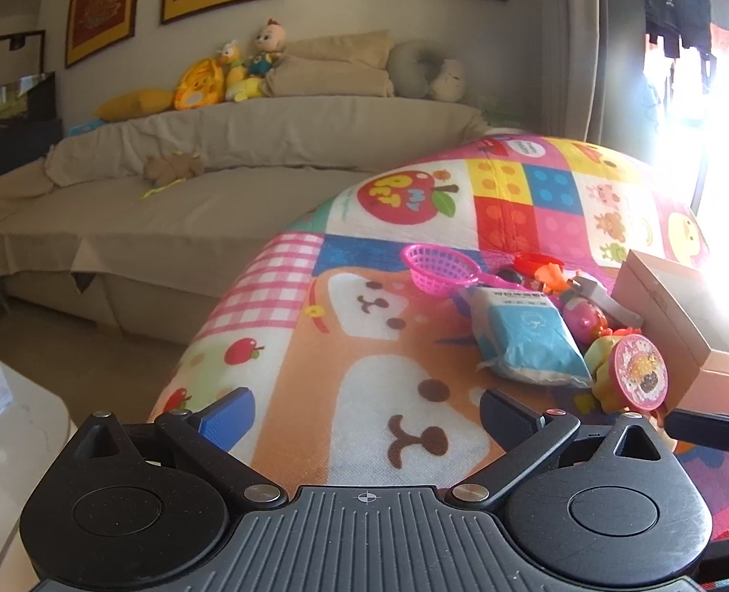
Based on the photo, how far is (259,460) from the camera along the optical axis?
0.583 feet

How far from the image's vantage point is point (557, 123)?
0.85 metres

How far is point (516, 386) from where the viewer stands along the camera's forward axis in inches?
9.51

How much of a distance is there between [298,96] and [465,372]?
1237mm

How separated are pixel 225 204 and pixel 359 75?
71.6 centimetres

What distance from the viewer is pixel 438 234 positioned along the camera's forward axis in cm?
45.9

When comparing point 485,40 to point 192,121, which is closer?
point 485,40

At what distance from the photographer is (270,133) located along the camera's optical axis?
3.934 feet

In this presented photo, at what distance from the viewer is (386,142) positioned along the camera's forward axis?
3.787 feet

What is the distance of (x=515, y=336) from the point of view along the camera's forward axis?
0.23 m

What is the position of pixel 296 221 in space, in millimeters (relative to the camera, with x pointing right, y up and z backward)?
(-93, 101, -468)

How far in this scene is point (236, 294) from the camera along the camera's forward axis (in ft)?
1.11

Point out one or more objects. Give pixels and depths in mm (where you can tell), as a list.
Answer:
- blue tissue pack (529, 338): 223 mm
- colourful mat (388, 370): 252 mm
- beige sofa (199, 182): 1015 mm
- round pink glitter case (641, 373): 185 mm
- open cardboard box (672, 314)
- pink egg-shaped toy (583, 315): 266 mm

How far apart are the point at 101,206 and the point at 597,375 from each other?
1.39m

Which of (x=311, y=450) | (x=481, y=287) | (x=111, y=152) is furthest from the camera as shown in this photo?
(x=111, y=152)

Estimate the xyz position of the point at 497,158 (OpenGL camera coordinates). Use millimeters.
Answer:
(226, 235, -540)

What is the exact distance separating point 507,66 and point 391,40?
474mm

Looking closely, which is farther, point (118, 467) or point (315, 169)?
point (315, 169)
